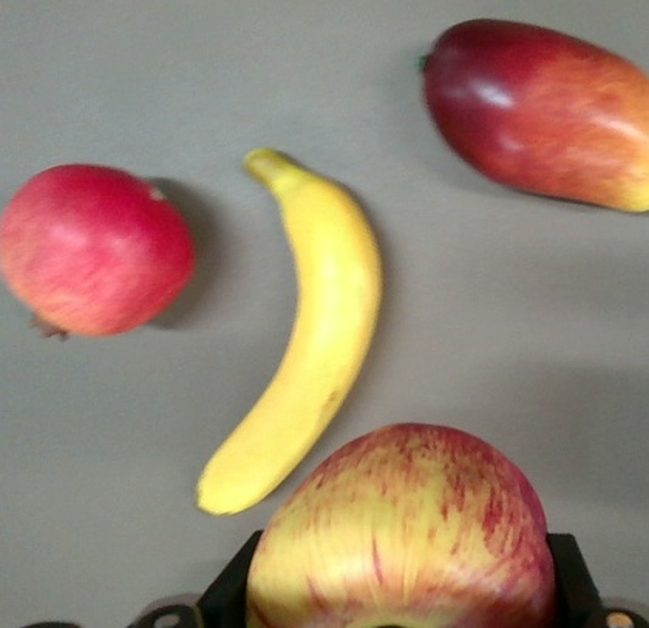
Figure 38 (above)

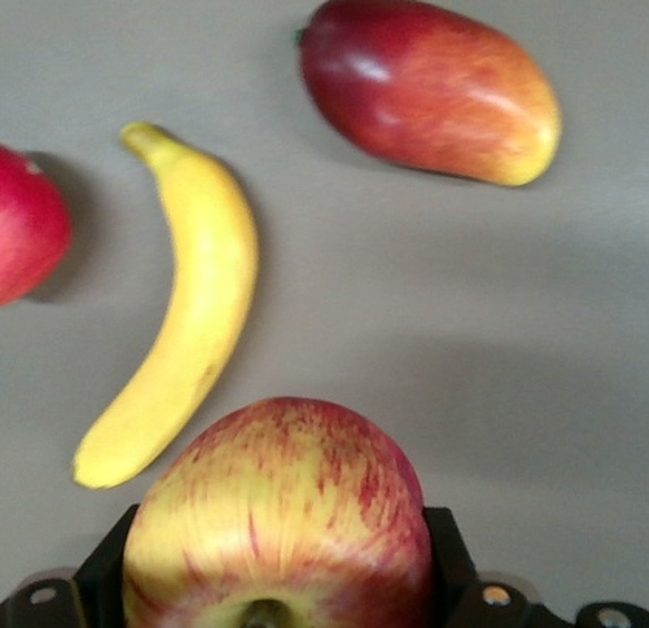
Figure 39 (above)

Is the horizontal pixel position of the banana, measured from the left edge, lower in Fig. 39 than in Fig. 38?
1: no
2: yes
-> 2
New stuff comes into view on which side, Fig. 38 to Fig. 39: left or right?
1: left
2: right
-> 2
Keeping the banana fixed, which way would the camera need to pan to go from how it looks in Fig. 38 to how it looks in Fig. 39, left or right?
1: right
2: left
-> 1
